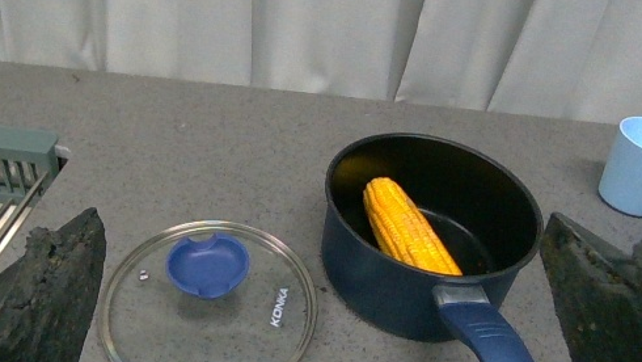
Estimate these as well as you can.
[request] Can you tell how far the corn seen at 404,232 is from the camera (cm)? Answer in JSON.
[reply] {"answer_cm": 41.1}
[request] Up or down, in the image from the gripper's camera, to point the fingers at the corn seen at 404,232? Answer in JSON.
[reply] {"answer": "down"}
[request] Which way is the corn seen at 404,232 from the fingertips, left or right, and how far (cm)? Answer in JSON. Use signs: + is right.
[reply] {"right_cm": 9.5}
